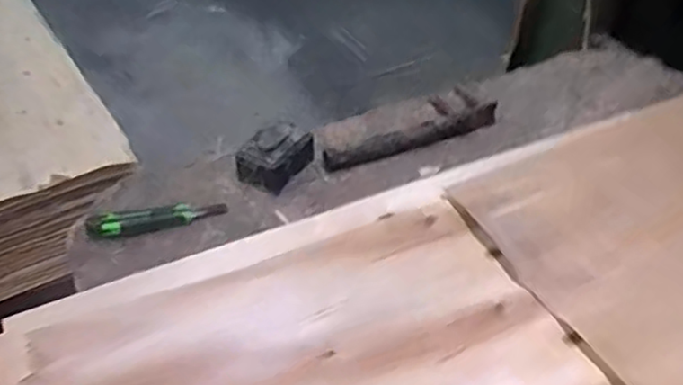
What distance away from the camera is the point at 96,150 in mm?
1626

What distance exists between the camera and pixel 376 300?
820 millimetres

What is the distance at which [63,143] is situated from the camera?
1.61 m

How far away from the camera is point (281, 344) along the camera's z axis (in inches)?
30.11

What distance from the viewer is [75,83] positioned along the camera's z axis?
5.655ft

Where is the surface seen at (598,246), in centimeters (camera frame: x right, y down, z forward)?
(33.3, 7.1, 89.4)

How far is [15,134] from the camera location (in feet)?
5.16

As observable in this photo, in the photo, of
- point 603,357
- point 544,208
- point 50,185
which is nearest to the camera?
point 603,357

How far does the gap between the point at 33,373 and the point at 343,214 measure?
42.4cm

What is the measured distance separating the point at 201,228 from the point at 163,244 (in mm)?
59

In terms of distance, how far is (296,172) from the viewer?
1052 mm

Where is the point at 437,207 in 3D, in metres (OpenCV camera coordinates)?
(0.132, 0.020, 0.950)

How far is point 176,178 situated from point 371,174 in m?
0.29

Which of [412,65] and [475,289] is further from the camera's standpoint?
[412,65]

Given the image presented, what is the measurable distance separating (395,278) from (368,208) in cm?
13.0

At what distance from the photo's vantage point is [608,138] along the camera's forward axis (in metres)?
1.03

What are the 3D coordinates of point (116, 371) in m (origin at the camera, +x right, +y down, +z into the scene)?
(-0.237, 0.188, 0.724)

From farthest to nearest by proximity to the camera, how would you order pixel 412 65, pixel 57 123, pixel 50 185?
1. pixel 412 65
2. pixel 57 123
3. pixel 50 185

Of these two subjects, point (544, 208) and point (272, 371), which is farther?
point (544, 208)

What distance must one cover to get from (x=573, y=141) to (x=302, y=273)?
0.48 meters

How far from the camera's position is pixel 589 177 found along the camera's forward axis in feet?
3.18

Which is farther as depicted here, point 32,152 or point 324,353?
point 32,152

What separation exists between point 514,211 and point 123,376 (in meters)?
0.54
